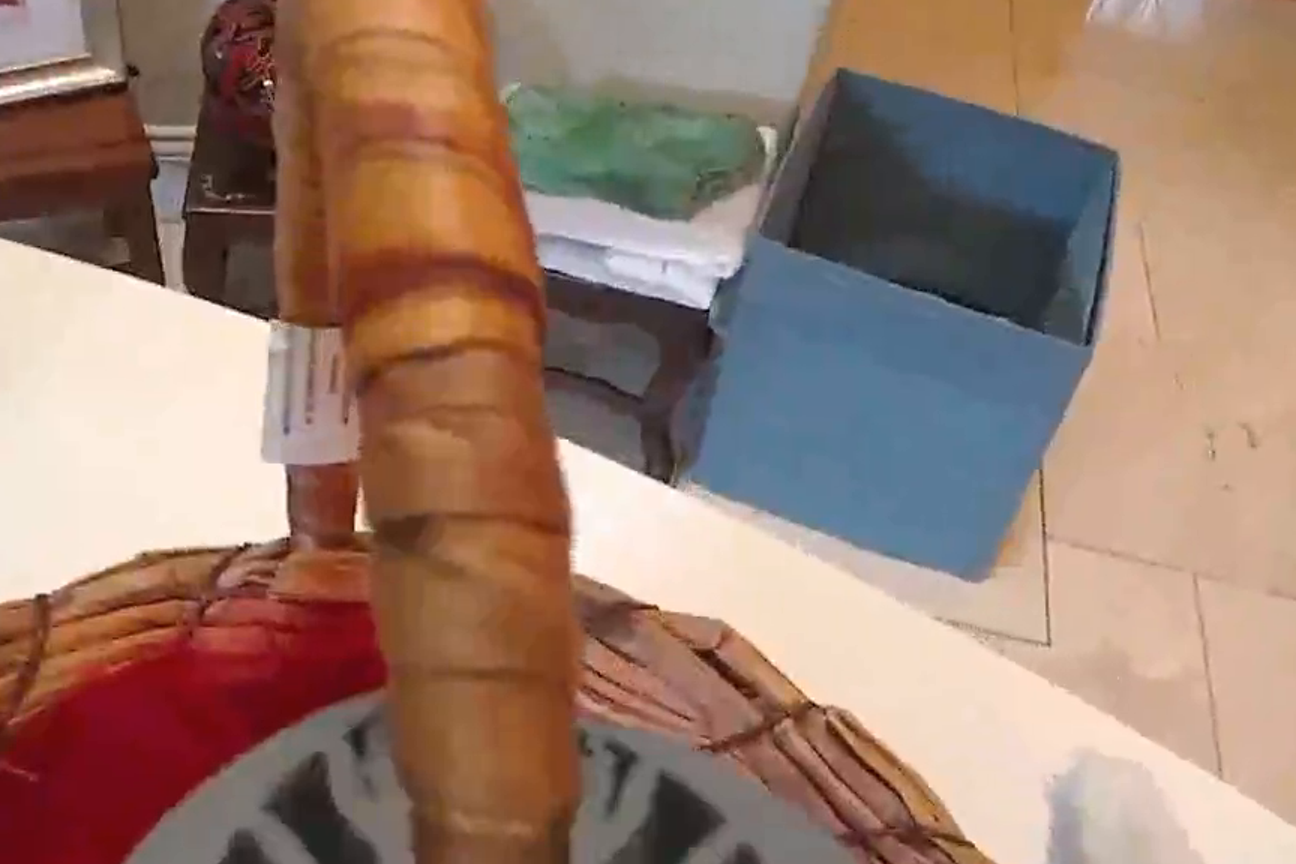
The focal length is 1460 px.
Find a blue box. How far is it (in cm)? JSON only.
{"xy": [914, 303], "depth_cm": 131.7}
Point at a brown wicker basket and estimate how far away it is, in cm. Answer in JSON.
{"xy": [407, 252], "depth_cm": 10.9}
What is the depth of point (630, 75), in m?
1.607
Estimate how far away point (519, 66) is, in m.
1.632
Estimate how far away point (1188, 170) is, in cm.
220.0
